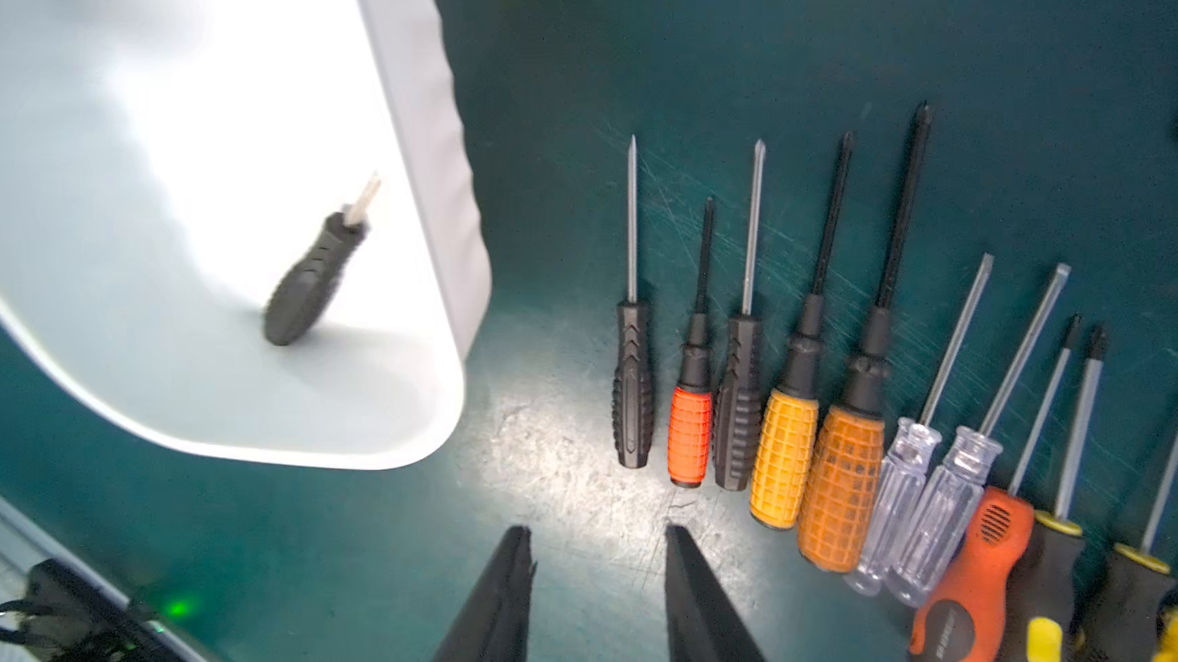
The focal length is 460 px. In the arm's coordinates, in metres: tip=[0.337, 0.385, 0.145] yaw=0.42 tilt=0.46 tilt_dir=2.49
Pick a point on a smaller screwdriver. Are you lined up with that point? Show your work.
Smaller screwdriver: pixel (689, 412)
Spot straight below the gripper: (657, 411)
Gap right in the image ~ 0.015 m
Gap up in the image ~ 0.002 m
Image right, in the arm's axes = (cos(yaw), sin(yaw)) = (cos(0.42), sin(0.42)) = (0.913, 0.408)
Image up, in the arm's axes = (-sin(yaw), cos(yaw)) = (-0.408, 0.913)
Move = gap right * image right + gap up * image up = 0.015 * (0.913, 0.408) + 0.002 * (-0.408, 0.913) = (0.013, 0.008) m
Target = tip + move = (0.337, 0.385) + (0.013, 0.008) = (0.350, 0.393) m
Distance to move = sqrt(0.013**2 + 0.008**2) = 0.015 m
Lined up (within 0.02 m)? 0.015 < 0.02, so yes
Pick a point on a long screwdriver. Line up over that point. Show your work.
Long screwdriver: pixel (794, 405)
Spot straight below the gripper: (657, 411)
Gap right in the image ~ 0.057 m
Gap up in the image ~ 0.007 m
Image right, in the arm's axes = (cos(yaw), sin(yaw)) = (cos(0.42), sin(0.42)) = (0.913, 0.408)
Image up, in the arm's axes = (-sin(yaw), cos(yaw)) = (-0.408, 0.913)
Move = gap right * image right + gap up * image up = 0.057 * (0.913, 0.408) + 0.007 * (-0.408, 0.913) = (0.049, 0.030) m
Target = tip + move = (0.337, 0.385) + (0.049, 0.030) = (0.386, 0.415) m
Distance to move = sqrt(0.049**2 + 0.030**2) = 0.057 m
Lined up to begin with (within 0.02 m)? 0.057 >= 0.02, so no
